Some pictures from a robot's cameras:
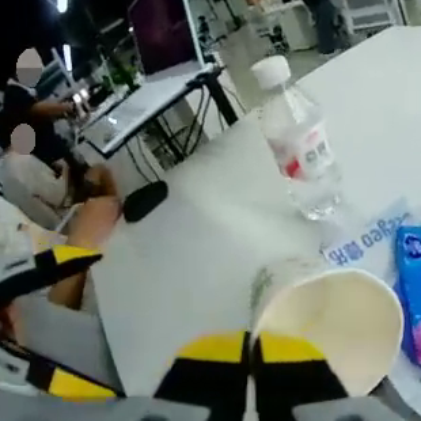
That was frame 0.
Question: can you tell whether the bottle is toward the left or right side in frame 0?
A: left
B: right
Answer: B

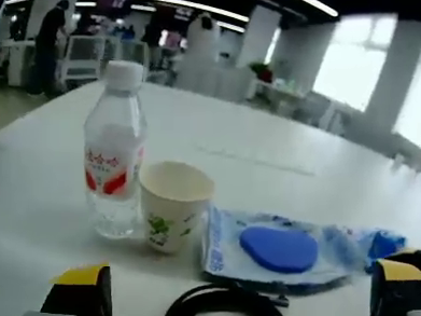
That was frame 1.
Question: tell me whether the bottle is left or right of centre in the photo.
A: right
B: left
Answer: B

